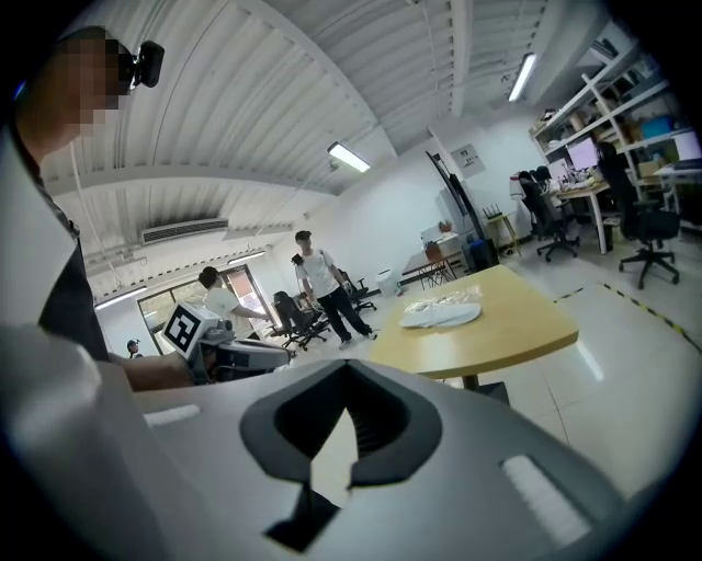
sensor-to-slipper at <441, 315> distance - 0.53 metres
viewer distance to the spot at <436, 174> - 2.88 metres
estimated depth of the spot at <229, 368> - 0.19 metres
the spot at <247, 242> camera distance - 4.36 metres
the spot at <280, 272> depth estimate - 5.33 metres
